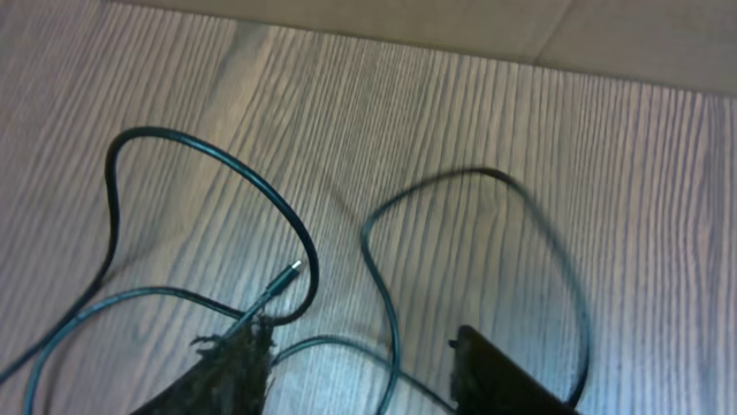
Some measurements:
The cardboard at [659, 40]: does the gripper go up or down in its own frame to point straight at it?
For pointing at the cardboard at [659, 40], the required vertical shift in the end effector's frame is up.

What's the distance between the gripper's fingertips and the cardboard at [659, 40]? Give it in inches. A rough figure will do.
The cardboard at [659, 40] lies roughly 11 in from the fingertips.

